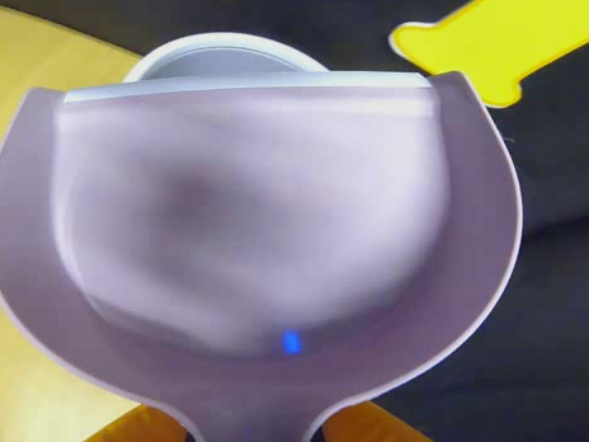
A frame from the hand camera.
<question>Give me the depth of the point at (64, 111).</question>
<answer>About 16.8 centimetres.</answer>
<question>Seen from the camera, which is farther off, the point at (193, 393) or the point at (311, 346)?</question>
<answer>The point at (311, 346).</answer>
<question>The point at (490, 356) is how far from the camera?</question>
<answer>About 51.0 centimetres.</answer>
